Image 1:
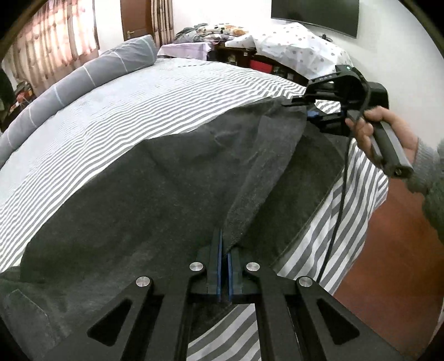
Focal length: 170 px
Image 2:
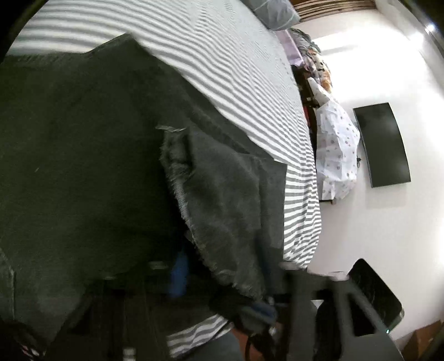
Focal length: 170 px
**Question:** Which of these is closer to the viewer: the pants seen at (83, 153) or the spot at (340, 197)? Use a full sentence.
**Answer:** In the depth comparison of the pants seen at (83, 153) and the spot at (340, 197), the closer one is the pants seen at (83, 153).

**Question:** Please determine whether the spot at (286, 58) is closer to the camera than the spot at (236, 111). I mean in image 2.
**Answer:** no

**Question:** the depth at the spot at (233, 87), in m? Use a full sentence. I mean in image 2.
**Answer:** Judging by eye, the spot at (233, 87) is 0.23 m from the camera.

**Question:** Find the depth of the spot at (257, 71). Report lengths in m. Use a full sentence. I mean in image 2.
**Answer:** The camera is separated from the spot at (257, 71) by 0.33 m.

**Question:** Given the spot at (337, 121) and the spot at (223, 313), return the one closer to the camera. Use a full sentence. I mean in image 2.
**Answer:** Between the spot at (223, 313) and the spot at (337, 121), the nearer to the camera turns out to be the spot at (223, 313).

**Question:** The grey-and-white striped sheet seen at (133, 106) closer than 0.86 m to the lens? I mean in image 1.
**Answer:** yes

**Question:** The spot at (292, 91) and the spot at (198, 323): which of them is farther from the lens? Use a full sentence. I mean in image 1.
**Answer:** Measured from the camera, the farther of the spot at (292, 91) and the spot at (198, 323) is the spot at (292, 91).

